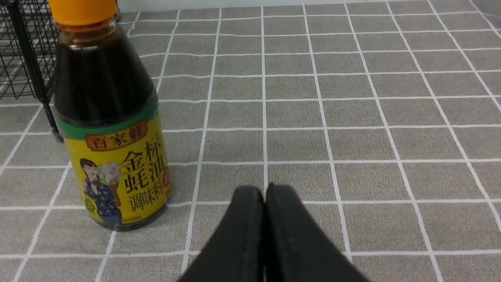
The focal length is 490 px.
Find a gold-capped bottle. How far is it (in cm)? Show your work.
Position in the image: (107, 117)
Edges: (55, 89), (141, 62)
Apparent size = √((141 - 55)² + (89 - 62)²) = 90 px
Real size ≈ 4.8 cm
Depth = focal length · real size / apparent size = 490 · 4.8 / 90 = 26.1 cm
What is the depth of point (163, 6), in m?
0.603
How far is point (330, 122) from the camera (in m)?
0.406
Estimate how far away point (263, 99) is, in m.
0.439
